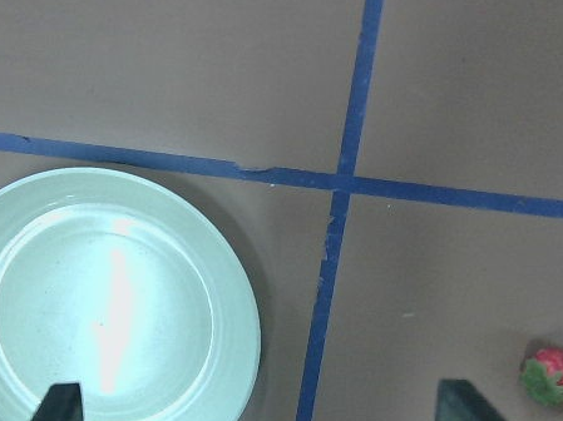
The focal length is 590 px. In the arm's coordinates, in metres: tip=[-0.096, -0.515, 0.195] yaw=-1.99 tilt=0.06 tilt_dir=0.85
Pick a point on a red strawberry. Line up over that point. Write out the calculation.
Red strawberry: pixel (552, 375)
Where the gripper would land: (259, 256)
Gap right in the image: about 0.163 m
Gap up in the image: about -0.061 m
Image right, in the arm's axes = (cos(yaw), sin(yaw)) = (cos(-1.99), sin(-1.99)) = (-0.407, -0.913)
Image up, in the arm's axes = (-sin(yaw), cos(yaw)) = (0.913, -0.407)
Move = gap right * image right + gap up * image up = 0.163 * (-0.407, -0.913) + (-0.061) * (0.913, -0.407) = (-0.122, -0.124) m
Target = tip + move = (-0.096, -0.515) + (-0.122, -0.124) = (-0.218, -0.639) m
Distance to move = sqrt((-0.122)^2 + (-0.124)^2) = 0.174 m
Already lined up (within 0.02 m)? 0.174 >= 0.02, so no
